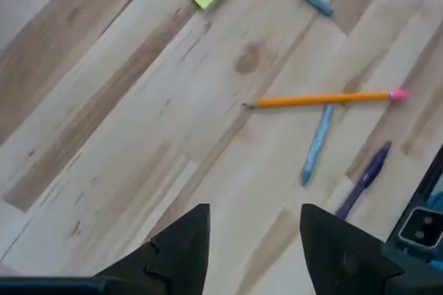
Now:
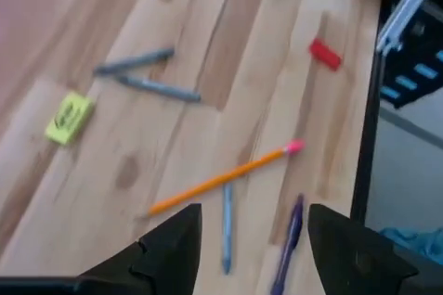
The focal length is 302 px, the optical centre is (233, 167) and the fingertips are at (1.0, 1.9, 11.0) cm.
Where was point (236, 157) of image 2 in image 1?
[345, 82]
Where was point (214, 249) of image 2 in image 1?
[299, 159]
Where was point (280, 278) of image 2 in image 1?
[345, 209]
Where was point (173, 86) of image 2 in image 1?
out of view
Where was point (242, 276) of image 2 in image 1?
[314, 194]
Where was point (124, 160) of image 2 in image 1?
[246, 49]
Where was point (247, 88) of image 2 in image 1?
[377, 20]
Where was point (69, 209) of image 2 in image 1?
[190, 73]
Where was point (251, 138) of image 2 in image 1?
[364, 70]
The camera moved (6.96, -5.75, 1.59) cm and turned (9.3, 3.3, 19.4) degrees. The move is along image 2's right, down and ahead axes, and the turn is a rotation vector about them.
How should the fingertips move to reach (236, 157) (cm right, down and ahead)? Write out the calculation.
In image 1: (345, 82)
Lens distortion: small
With the camera's turn undone = (345, 82) rotated by (-9.3, -3.3, -19.4) degrees = (297, 106)
Shift in x = 297 − 236 = 61 px
Pixels from centre = 297 − 233 = 64 px
Depth = (focal length × move right − pixels from centre × move ahead) / shift = (302 × 6.96 − 64 × 1.59) / 61 = (2101.92 − 101.76) / 61 = 2000.16 / 61 = 32.8 cm
Right of the camera = (x − centre x) × depth / focal length = (236 − 233) × 32.8 / 302 = 0.3 cm
Down from the camera = (y − centre y) × depth / focal length = (157 − 167) × 32.8 / 302 = -1.1 cm
From the fingertips = (right, down, depth) − fingertips = (0.3, -1.1, 32.8) − (1.0, 1.9, 11.0) = (-0.7, -3.0, 21.8) cm
Is that point where the fingertips would close? no
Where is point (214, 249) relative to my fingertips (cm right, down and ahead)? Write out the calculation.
In image 1: (299, 159)
Lens distortion: small
With the camera's turn undone = (299, 159) rotated by (-9.3, -3.3, -19.4) degrees = (283, 189)
Shift in x = 283 − 214 = 69 px
Pixels from centre = 283 − 233 = 50 px
Depth = (focal length × move right − pixels from centre × move ahead) / shift = (302 × 6.96 − 50 × 1.59) / 69 = (2101.92 − 79.5) / 69 = 2022.42 / 69 = 29.3 cm
Right of the camera = (x − centre x) × depth / focal length = (214 − 233) × 29.3 / 302 = -1.8 cm
Down from the camera = (y − centre y) × depth / focal length = (249 − 167) × 29.3 / 302 = 8.0 cm
From the fingertips = (right, down, depth) − fingertips = (-1.8, 8.0, 29.3) − (1.0, 1.9, 11.0) = (-2.8, 6.1, 18.3) cm
Is that point where the fingertips would close? no
